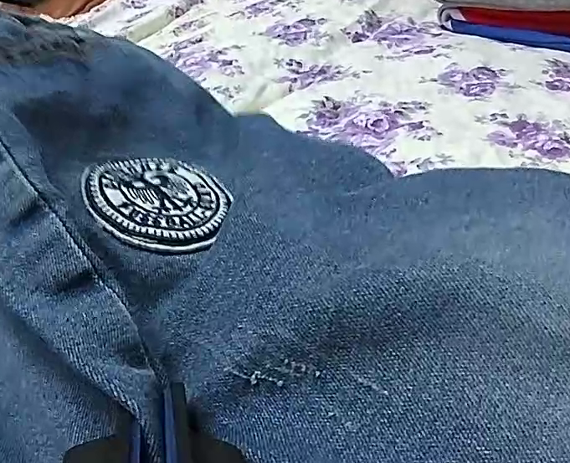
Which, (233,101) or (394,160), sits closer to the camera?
(394,160)

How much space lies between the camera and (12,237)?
0.427 feet

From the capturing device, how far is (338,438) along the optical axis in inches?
4.37

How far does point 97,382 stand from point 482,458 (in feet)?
0.295

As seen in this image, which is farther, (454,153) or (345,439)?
(454,153)

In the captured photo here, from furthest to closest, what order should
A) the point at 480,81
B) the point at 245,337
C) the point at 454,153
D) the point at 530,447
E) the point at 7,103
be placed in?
1. the point at 480,81
2. the point at 454,153
3. the point at 7,103
4. the point at 245,337
5. the point at 530,447

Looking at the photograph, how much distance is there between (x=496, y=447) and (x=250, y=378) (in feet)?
0.204

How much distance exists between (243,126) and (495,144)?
0.118 m

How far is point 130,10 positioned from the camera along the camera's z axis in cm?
60.3

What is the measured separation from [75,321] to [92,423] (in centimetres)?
2.6

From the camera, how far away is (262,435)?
113 mm

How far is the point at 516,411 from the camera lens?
4.22 inches

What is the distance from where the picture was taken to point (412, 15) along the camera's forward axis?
39.8cm

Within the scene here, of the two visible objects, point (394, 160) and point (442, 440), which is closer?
point (442, 440)

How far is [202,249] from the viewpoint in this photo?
0.510 ft

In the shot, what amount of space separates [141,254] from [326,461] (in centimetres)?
7.9

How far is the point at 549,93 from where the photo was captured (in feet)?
0.868

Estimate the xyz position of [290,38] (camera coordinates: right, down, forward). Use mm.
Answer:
(10, -146, 375)

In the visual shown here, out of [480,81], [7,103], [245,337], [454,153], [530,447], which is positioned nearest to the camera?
[530,447]

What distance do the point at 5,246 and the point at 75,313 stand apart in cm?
3.3

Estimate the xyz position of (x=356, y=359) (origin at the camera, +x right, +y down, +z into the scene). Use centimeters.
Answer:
(1.8, 3.1, 12.3)

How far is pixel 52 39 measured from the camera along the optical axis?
19.5 centimetres

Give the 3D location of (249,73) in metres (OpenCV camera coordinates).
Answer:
(-0.020, -0.106, 0.335)
